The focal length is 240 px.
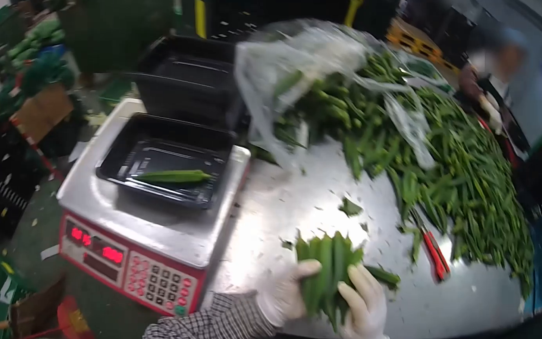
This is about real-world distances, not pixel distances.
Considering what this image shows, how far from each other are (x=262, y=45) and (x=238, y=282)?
41.9 cm

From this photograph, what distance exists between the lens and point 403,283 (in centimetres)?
42.1

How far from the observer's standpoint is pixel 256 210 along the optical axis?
1.556ft

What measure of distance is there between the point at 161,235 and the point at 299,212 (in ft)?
0.91

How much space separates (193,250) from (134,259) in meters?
0.11

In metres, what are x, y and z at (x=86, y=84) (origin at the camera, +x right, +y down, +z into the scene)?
(-1.729, -0.878, 1.699)

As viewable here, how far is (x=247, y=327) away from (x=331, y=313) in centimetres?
11.7

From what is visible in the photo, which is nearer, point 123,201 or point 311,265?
point 311,265

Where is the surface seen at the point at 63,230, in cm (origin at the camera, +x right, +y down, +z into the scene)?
(-39.0, 10.7, 31.6)

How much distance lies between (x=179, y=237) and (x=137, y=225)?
0.228 ft

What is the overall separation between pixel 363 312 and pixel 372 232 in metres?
0.26

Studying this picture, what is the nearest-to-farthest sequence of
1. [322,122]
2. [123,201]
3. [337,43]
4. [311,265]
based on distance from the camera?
1. [311,265]
2. [123,201]
3. [337,43]
4. [322,122]

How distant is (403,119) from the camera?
22.51 inches

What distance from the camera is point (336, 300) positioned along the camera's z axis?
0.28 metres

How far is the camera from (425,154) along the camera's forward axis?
565 millimetres

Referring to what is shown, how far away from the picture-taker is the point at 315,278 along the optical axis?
286 millimetres

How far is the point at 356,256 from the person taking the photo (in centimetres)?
31.8

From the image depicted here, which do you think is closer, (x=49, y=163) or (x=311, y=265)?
(x=311, y=265)

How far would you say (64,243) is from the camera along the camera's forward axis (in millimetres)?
309

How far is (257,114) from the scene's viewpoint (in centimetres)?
40.8

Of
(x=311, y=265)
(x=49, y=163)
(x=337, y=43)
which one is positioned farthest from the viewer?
(x=49, y=163)

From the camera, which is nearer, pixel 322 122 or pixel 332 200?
pixel 332 200

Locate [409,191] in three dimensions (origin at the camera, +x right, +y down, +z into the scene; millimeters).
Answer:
(350, 48, 530)
